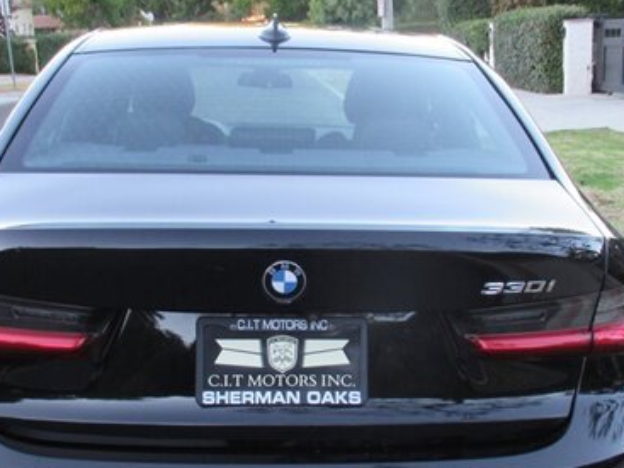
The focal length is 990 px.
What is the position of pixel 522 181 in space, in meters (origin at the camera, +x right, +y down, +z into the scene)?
(0.56, -0.14, 2.63)

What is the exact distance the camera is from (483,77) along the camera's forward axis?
3.38 meters

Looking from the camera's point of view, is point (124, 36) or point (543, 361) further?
point (124, 36)

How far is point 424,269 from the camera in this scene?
82.6 inches

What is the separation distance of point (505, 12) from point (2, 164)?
23.6 metres

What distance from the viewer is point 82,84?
10.3 feet

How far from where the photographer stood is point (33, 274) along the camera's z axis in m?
2.09

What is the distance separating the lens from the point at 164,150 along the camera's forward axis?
2803mm

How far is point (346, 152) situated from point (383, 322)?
0.85 meters

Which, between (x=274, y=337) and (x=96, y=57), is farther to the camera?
(x=96, y=57)

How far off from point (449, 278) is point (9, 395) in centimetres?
97

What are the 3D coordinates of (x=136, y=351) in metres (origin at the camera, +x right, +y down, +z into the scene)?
(-0.37, 0.25, 2.08)

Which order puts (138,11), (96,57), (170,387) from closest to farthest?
(170,387) < (96,57) < (138,11)

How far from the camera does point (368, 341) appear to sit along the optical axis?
2.10 meters

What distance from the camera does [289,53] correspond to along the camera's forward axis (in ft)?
10.8

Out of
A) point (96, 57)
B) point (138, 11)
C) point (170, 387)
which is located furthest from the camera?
point (138, 11)

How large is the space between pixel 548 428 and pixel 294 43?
1.73 metres

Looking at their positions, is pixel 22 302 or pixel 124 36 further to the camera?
pixel 124 36

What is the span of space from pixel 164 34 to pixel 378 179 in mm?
1354

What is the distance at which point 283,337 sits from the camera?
209 cm

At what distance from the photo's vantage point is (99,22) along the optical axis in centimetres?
5274

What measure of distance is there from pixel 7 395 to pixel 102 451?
0.80ft

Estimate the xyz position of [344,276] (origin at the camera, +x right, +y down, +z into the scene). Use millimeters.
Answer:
(68, 89, 2079)
